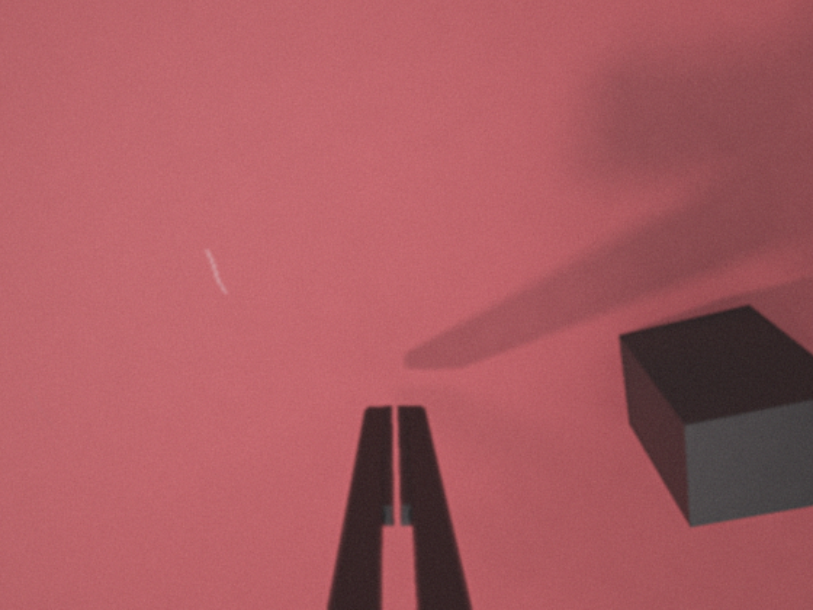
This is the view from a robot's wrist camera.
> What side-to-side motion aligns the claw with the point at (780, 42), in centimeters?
6.0 centimeters right
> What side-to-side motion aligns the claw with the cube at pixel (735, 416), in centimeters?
5.3 centimeters right
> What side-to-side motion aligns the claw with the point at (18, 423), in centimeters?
8.7 centimeters left
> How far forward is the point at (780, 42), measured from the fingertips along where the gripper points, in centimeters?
about 0.7 centimeters
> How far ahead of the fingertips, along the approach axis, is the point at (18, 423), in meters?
about 0.012 meters
